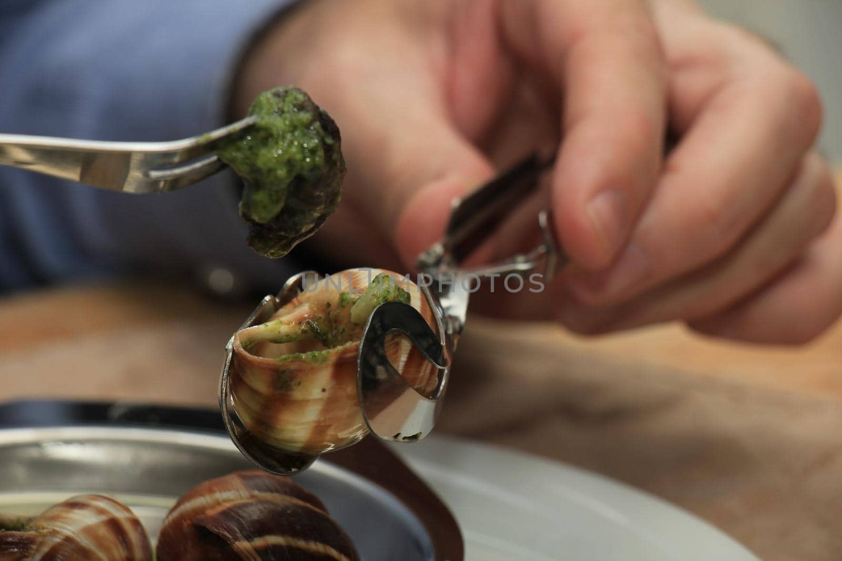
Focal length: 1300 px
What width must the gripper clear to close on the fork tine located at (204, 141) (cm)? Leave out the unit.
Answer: 0.3
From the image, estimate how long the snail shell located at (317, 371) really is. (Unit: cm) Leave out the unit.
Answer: 3.7
